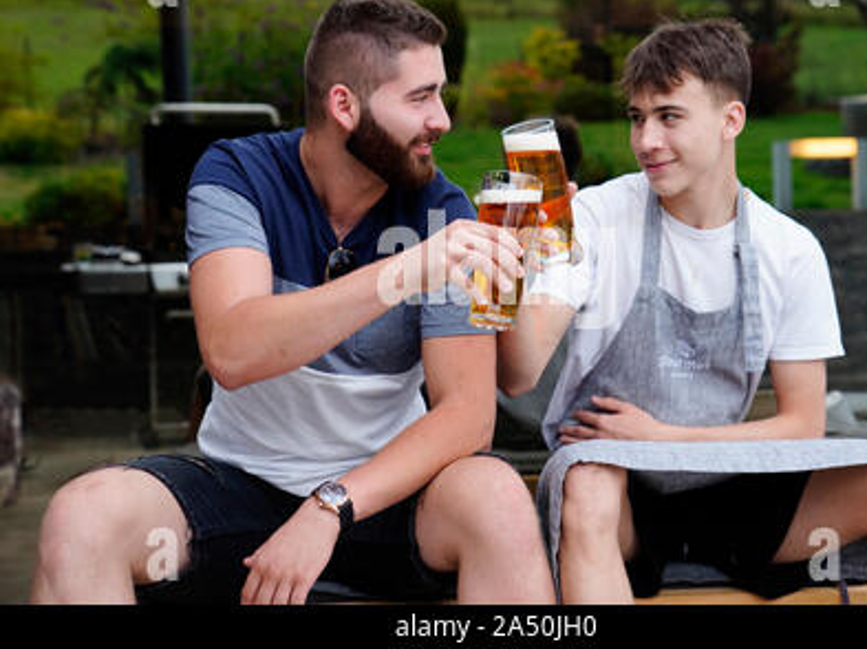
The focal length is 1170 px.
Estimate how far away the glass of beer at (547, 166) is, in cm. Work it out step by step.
Endpoints: (525, 119), (559, 260)
Actual size ≈ 21.7 cm
Apparent size = √((559 − 525)² + (260 − 119)²) = 145 px
Distance = focal length × actual size ÷ apparent size = 1170 × 21.7 ÷ 145 = 175.1 cm
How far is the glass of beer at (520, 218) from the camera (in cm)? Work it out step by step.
Endpoints: (510, 170), (493, 328)
Actual size ≈ 22.8 cm
Apparent size = √((510 − 493)² + (328 − 170)²) = 159 px
Distance = focal length × actual size ÷ apparent size = 1170 × 22.8 ÷ 159 = 167.8 cm
